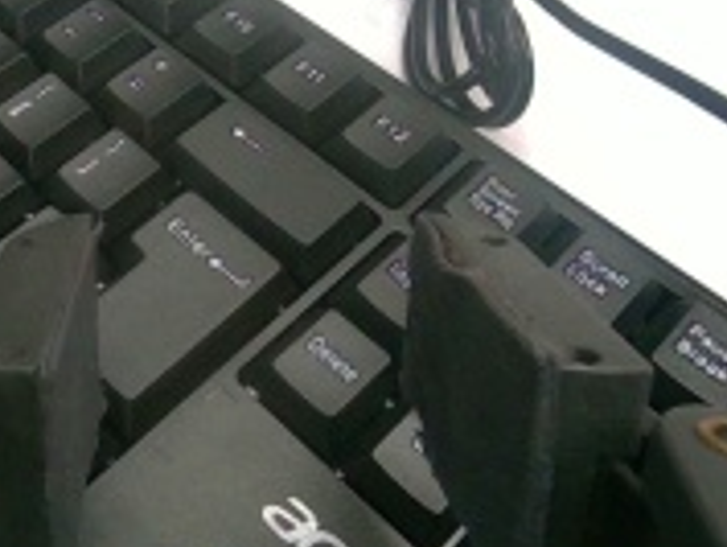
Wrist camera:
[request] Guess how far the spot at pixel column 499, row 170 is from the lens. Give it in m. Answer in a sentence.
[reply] The camera's distance to the spot at pixel column 499, row 170 comes out to 0.158 m.
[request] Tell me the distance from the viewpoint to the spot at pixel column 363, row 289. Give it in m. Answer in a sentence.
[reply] The estimated depth of the spot at pixel column 363, row 289 from the camera is 0.142 m.
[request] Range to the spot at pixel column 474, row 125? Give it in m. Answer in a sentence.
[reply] Along the camera's viewing axis, the spot at pixel column 474, row 125 is 0.184 m out.
